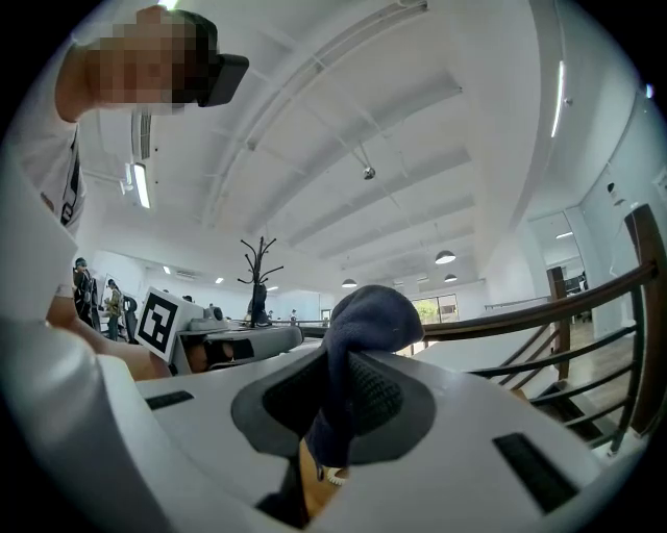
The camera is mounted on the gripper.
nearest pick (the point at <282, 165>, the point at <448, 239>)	point at <282, 165>
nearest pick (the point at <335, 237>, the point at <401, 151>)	point at <401, 151>
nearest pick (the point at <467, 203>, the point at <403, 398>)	point at <403, 398>
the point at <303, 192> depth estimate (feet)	12.3
